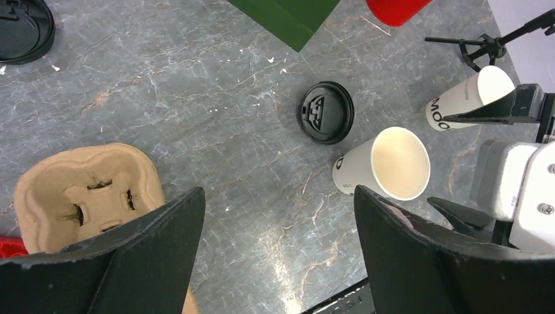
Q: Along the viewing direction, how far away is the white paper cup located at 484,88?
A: 418 mm
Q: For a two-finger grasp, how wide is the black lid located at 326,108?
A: 84 mm
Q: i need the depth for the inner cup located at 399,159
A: 380 mm
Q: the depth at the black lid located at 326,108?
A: 428 mm
